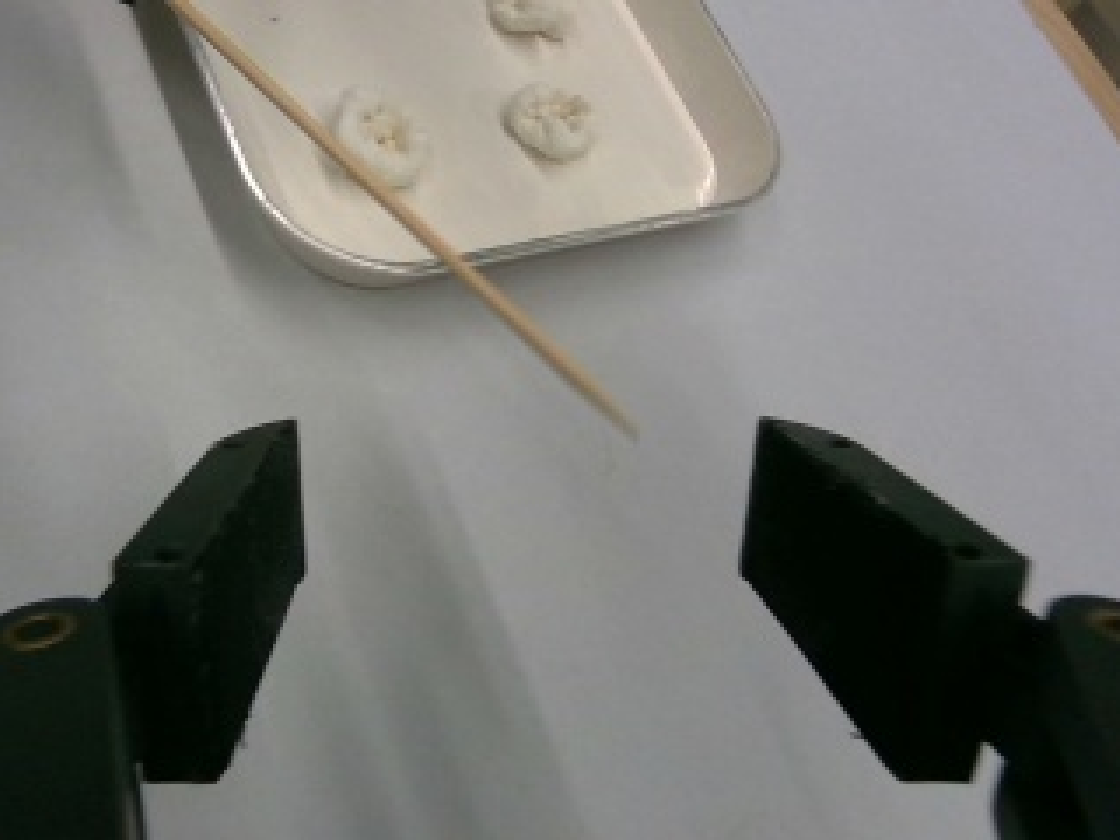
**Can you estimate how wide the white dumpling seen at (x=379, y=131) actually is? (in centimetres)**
Approximately 2.2 cm.

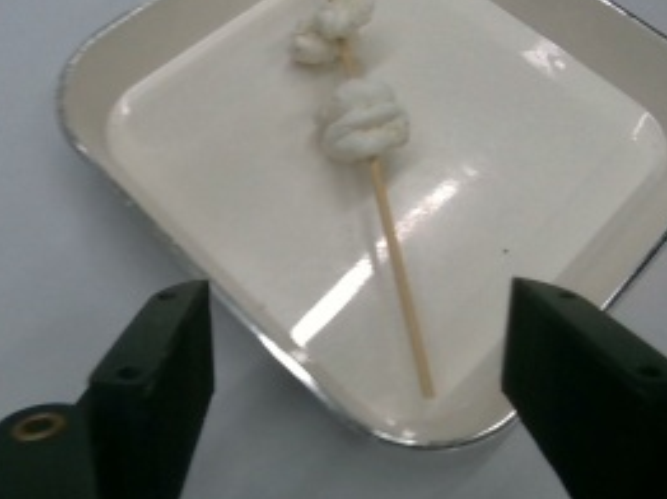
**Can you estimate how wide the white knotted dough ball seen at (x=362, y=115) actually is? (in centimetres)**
Approximately 2.4 cm.

